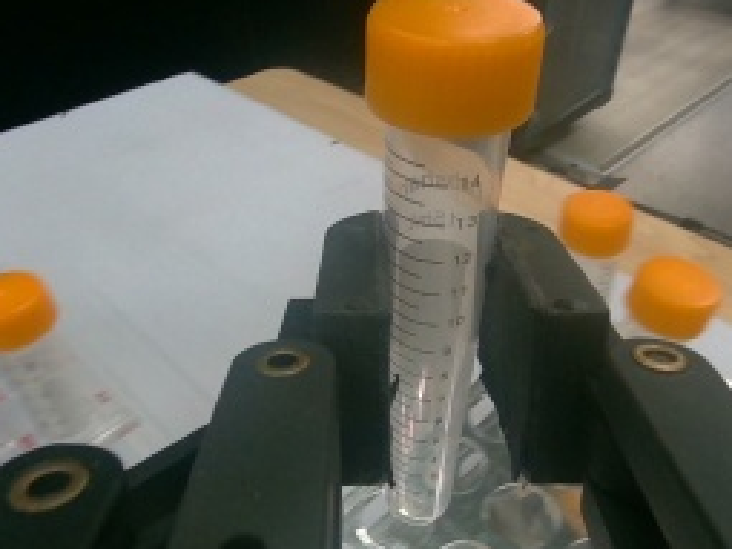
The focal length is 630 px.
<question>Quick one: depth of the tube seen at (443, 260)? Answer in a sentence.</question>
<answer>From the lens, the tube seen at (443, 260) is about 8.6cm away.</answer>
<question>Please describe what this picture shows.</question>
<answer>A black gripper holds a clear graduated tube with an orange cap, with other orange-capped tubes and a white surface in the background.</answer>
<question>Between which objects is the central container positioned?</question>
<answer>Between the black gripper jaws</answer>
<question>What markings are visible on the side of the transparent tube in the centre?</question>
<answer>Graduation lines with numbers</answer>
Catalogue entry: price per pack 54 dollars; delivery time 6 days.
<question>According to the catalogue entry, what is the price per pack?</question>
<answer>54 dollars</answer>
